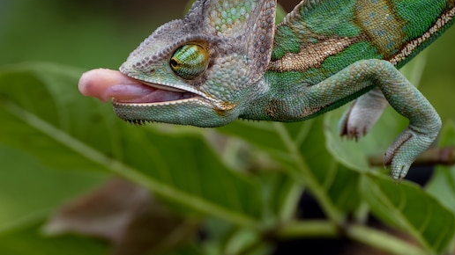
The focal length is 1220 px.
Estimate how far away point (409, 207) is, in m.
0.424
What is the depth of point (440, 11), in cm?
33.9
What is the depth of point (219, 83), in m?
0.328
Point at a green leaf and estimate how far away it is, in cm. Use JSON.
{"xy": [304, 159], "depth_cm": 46.7}
